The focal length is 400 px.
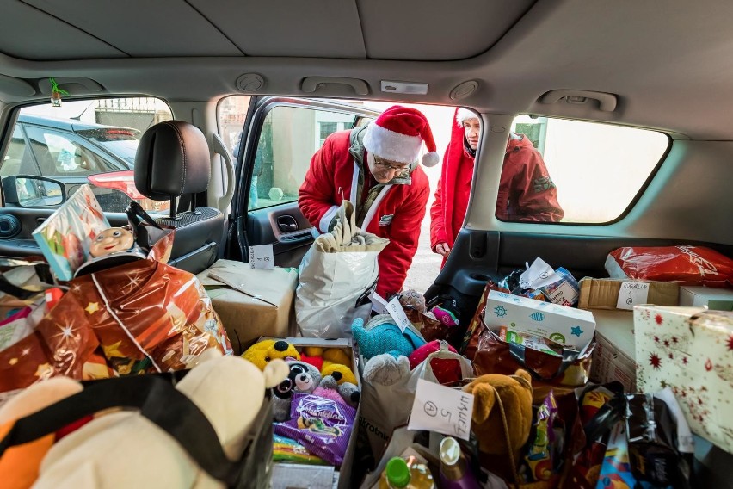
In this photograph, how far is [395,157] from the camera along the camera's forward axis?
6.76 feet

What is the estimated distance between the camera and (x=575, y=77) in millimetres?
1745

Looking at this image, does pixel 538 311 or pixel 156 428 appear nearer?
pixel 156 428

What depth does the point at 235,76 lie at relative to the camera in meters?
1.98

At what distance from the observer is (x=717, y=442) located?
0.82 m

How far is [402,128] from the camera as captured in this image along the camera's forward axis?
2039 millimetres

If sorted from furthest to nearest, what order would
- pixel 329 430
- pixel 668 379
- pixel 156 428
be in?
pixel 329 430
pixel 668 379
pixel 156 428

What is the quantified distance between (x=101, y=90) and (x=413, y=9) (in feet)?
6.12

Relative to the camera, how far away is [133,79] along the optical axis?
2.08 meters

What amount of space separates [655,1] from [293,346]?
5.33 ft

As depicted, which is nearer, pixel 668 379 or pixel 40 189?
pixel 668 379

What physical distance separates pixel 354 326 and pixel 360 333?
0.06 metres

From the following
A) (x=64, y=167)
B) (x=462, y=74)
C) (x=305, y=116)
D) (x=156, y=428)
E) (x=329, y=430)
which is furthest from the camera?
(x=305, y=116)

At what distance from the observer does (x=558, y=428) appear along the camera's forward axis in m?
1.12

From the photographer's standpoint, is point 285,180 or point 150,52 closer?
point 150,52

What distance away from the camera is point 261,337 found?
1.72 meters

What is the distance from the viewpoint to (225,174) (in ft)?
7.93

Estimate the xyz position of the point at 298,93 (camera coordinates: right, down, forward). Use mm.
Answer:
(-355, -783, 2082)

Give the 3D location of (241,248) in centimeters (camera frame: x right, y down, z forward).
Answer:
(-80, 2, 256)

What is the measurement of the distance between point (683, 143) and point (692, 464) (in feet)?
6.55

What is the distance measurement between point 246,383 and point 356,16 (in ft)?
4.15

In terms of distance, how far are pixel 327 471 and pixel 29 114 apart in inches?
112

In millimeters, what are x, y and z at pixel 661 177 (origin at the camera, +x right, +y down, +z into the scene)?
(1701, -385, 2316)
